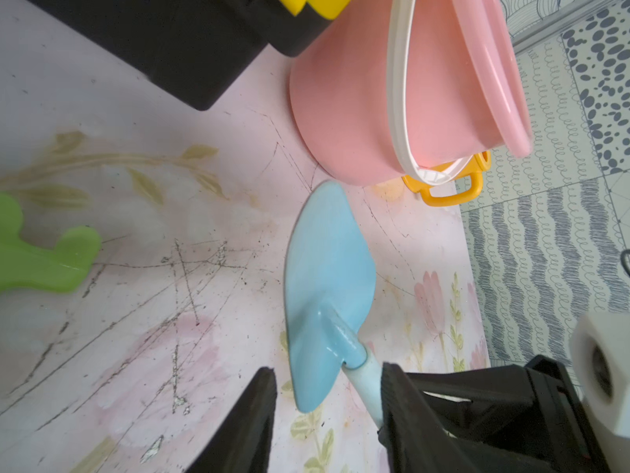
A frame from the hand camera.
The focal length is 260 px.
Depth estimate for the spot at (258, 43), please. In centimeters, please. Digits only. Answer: 14.8
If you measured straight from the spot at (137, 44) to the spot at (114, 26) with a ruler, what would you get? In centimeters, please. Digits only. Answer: 1.2
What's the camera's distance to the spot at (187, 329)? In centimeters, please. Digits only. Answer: 18.1
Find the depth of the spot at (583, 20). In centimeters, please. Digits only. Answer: 52.9
